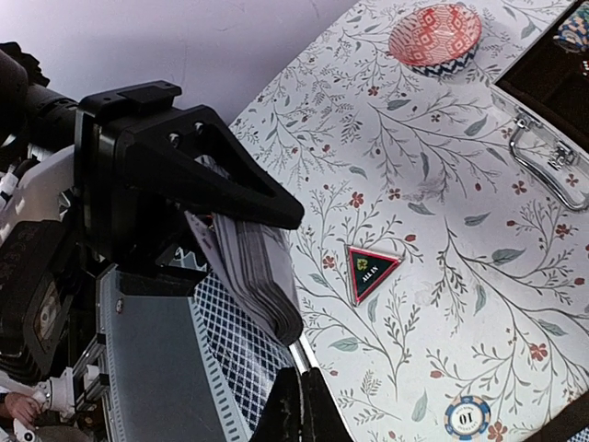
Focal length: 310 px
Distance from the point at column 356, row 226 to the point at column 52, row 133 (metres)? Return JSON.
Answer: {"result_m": 0.294}
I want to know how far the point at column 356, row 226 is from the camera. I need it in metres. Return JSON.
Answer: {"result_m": 0.340}
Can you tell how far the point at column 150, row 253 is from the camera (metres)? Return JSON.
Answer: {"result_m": 0.151}
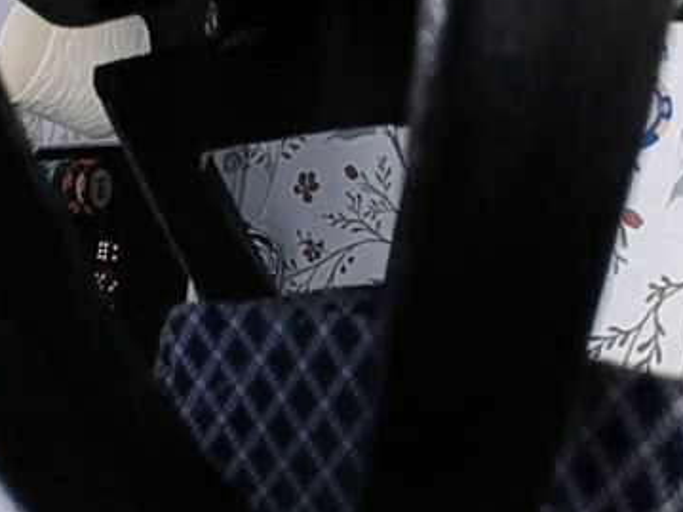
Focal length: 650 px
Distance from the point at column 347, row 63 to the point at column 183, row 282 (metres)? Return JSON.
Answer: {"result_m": 0.309}
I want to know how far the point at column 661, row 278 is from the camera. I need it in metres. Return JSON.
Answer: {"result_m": 0.250}
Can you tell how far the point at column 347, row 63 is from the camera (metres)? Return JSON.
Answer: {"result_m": 0.097}
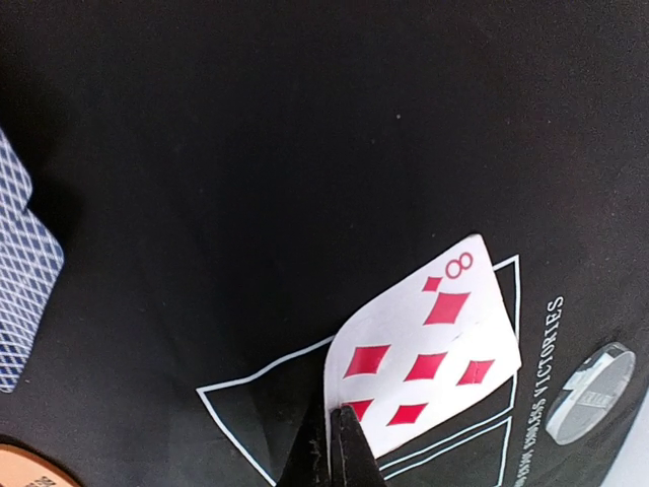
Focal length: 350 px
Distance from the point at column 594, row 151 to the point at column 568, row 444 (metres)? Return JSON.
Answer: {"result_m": 0.175}
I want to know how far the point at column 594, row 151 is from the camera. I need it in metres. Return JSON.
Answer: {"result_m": 0.083}
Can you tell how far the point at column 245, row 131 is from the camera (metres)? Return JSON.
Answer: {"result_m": 0.064}
